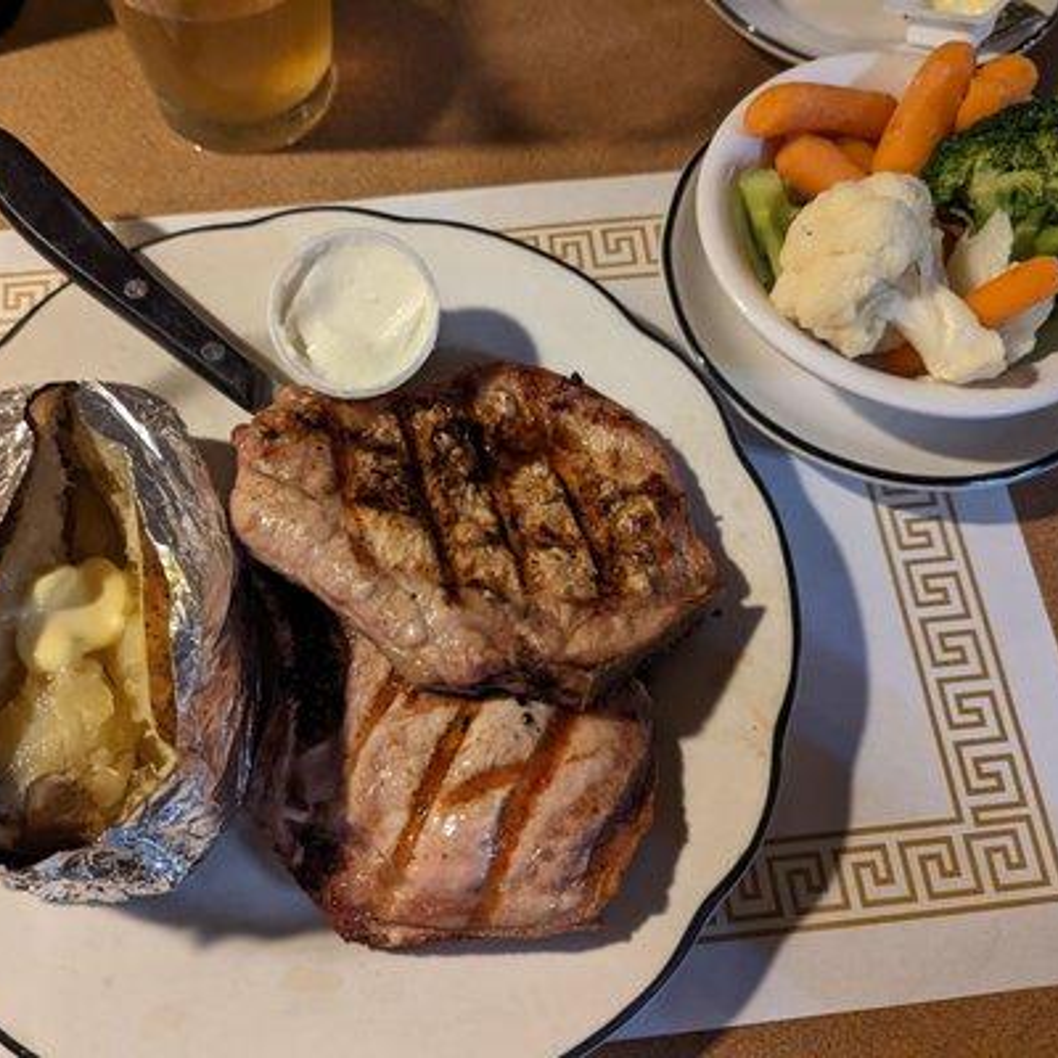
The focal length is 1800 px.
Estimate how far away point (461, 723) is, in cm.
46.2
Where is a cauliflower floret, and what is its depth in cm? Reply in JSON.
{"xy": [882, 279], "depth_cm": 48.4}
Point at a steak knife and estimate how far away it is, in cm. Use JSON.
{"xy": [107, 263], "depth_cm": 51.6}
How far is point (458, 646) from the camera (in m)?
0.45
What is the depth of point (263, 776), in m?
0.47
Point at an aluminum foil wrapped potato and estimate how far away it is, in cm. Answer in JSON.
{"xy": [62, 654], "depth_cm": 44.6}
